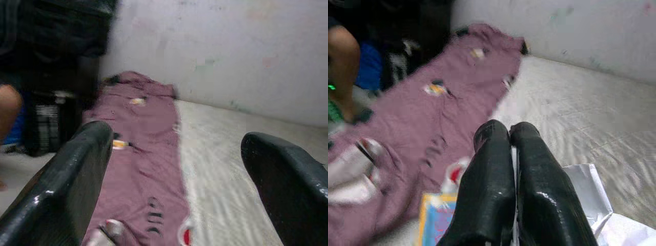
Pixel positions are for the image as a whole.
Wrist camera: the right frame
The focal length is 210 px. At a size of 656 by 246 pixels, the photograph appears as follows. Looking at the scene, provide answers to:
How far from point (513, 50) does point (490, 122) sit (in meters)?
1.232

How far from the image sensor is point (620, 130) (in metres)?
0.771

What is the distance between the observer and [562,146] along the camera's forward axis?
630 mm

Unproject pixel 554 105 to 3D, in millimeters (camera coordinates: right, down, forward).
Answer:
(254, -67, 839)

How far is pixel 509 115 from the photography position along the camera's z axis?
72.1cm

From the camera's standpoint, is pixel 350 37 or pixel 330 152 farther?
pixel 350 37

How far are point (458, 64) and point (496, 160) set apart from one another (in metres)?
0.959

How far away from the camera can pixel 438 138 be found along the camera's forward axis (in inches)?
21.79

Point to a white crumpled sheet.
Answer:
(586,187)

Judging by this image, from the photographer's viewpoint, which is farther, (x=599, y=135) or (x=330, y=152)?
(x=599, y=135)

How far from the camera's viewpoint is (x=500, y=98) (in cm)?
78.9

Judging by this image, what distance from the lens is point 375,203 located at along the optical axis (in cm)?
37.2

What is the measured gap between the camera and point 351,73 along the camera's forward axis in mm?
934

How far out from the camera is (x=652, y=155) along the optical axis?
0.685 meters

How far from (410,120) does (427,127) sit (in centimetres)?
6.6

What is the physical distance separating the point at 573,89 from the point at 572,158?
505 mm

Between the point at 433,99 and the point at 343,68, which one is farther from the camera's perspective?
the point at 343,68

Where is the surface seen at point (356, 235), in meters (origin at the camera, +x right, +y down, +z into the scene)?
(-0.210, 0.176, 0.319)
